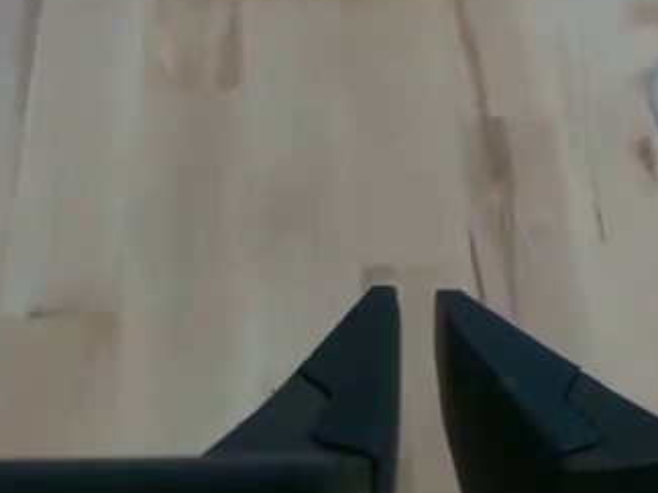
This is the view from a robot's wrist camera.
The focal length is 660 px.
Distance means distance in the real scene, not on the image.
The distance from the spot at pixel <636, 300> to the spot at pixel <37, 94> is 253 mm.
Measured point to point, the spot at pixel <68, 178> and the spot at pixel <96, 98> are 36 mm apart.
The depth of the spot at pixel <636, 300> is 254 mm.
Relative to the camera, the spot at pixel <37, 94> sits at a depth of 273 mm.
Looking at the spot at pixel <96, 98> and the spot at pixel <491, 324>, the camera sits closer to the spot at pixel <491, 324>.
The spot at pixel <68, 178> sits 262 mm from the camera.
